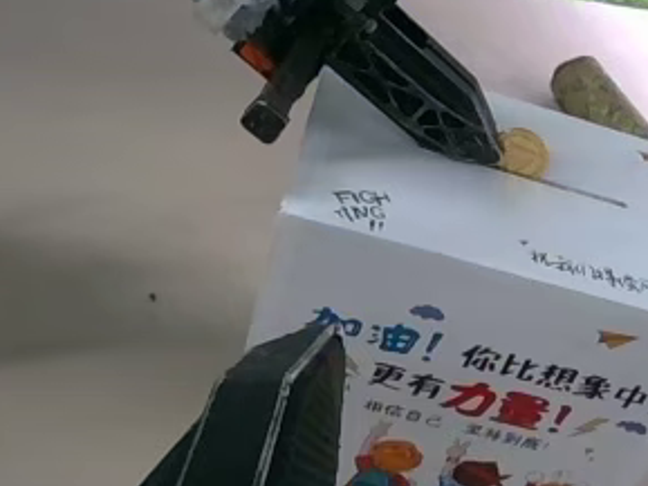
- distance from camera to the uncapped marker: Not in this picture.
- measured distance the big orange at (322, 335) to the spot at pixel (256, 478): Big orange not visible.
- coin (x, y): (523, 153)
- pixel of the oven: No oven in view.
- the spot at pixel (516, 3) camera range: 780 millimetres.
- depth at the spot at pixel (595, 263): 313 millimetres.
